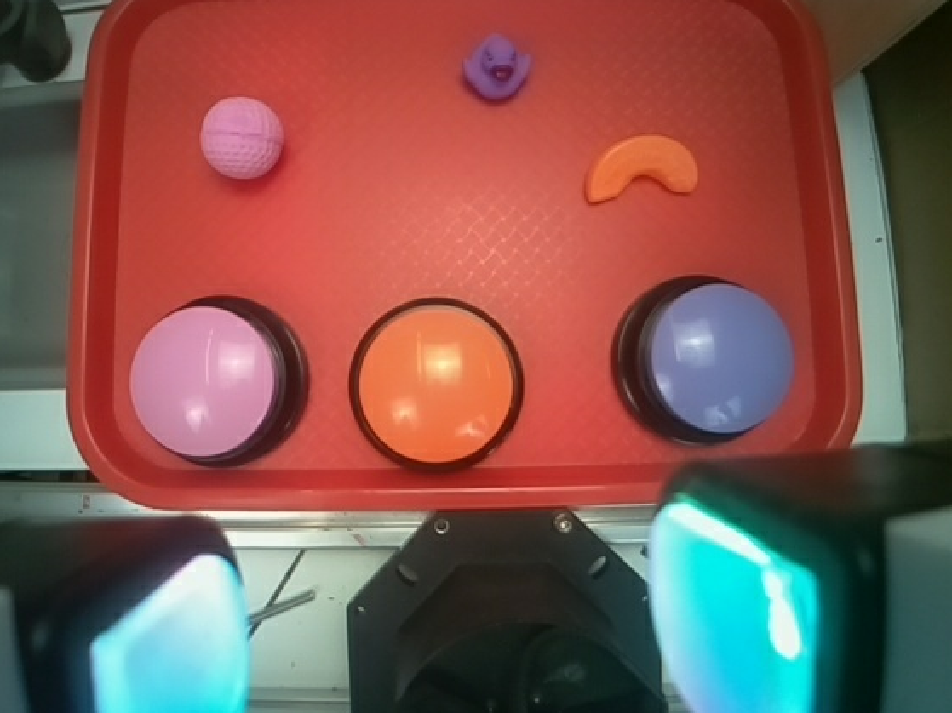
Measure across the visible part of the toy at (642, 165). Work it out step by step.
Actual size ≈ 5.9 cm
Edges: (589, 172), (696, 160)
Size in pixels = sqrt((696 - 589)^2 + (172 - 160)^2) = 108 px
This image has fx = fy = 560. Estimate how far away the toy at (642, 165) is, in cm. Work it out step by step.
Depth = focal length * actual size / size in pixels = 560 * 5.9 / 108 = 30.6 cm
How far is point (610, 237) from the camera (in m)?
0.307
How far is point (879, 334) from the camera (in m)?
0.318
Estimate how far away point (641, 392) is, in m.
0.280
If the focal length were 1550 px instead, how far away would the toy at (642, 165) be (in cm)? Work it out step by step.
Depth = focal length * actual size / size in pixels = 1550 * 5.9 / 108 = 84.7 cm
